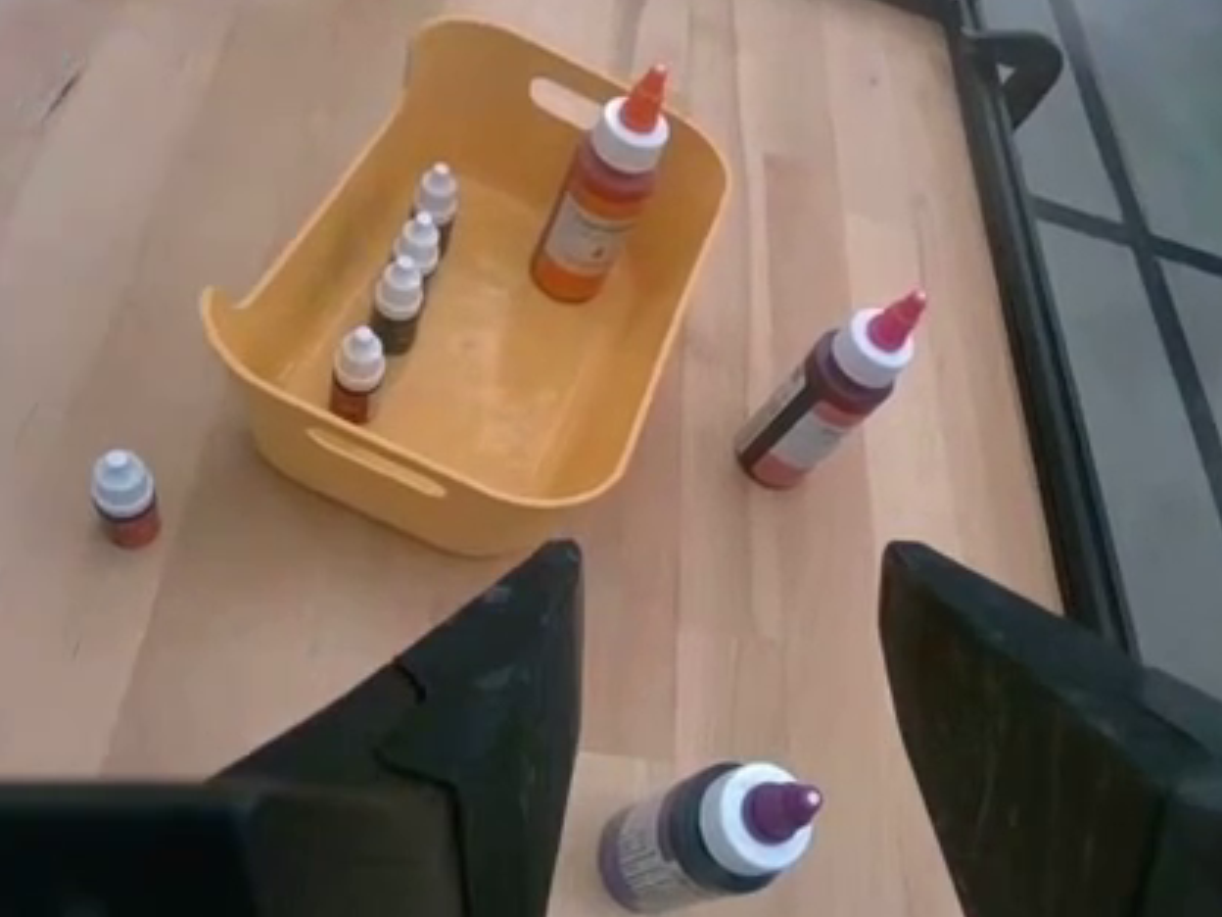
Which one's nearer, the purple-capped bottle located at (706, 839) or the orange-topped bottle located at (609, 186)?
the purple-capped bottle
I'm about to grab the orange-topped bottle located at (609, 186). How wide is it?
about 3.2 cm
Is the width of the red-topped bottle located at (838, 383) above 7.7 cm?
nope
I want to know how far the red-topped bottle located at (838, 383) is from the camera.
about 36.8 cm
